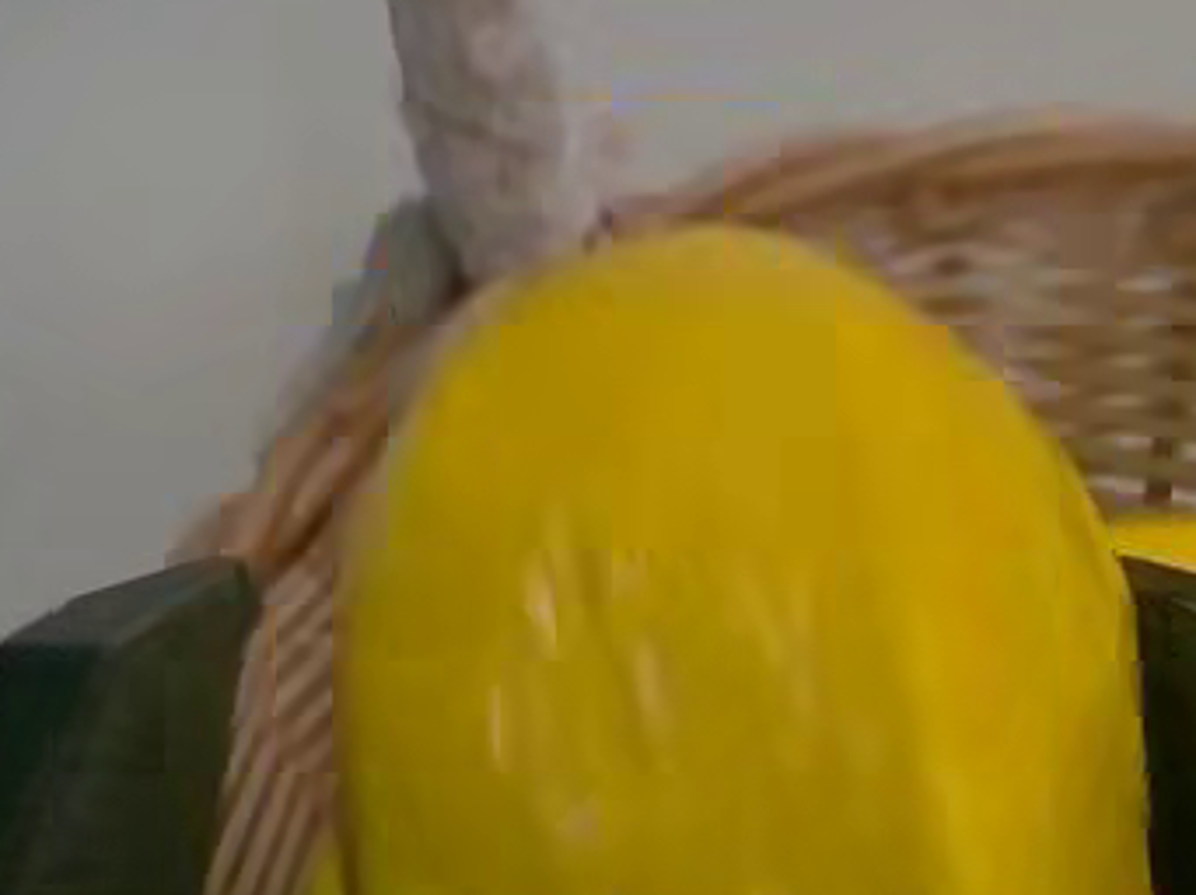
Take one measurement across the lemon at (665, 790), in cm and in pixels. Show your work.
True span ≈ 4.6 cm
Opposite edges: (345, 817), (1137, 751)
Span in the image = √((1137 - 345)² + (817 - 751)²) = 795 px
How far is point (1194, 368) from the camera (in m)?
0.208
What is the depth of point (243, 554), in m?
0.157
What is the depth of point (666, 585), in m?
0.073
